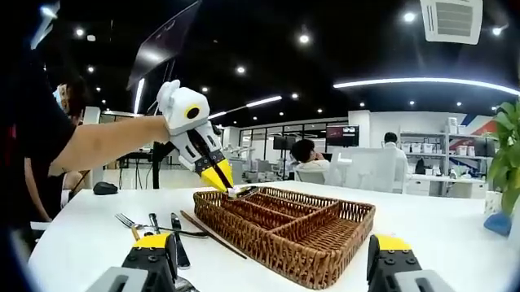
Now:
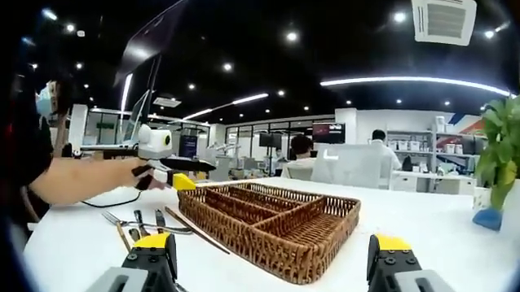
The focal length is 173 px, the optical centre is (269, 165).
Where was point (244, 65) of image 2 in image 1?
[257, 67]
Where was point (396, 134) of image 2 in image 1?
[409, 136]
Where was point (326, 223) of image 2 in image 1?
[341, 228]
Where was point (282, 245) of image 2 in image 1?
[300, 251]
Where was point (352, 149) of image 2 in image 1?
[366, 152]
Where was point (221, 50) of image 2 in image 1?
[233, 53]
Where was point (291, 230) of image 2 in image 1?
[307, 235]
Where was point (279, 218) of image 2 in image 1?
[296, 223]
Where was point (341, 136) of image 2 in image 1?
[354, 138]
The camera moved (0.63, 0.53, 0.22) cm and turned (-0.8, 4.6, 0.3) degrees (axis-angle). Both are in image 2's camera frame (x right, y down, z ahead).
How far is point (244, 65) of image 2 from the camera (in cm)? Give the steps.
Match in image 1: (257, 67)
Lens distortion: too large to triangulate
Estimated depth ≈ 285.7 cm
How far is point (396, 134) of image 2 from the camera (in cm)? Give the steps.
Match in image 1: (409, 136)
Lens distortion: too large to triangulate
Estimated depth ≈ 327.6 cm
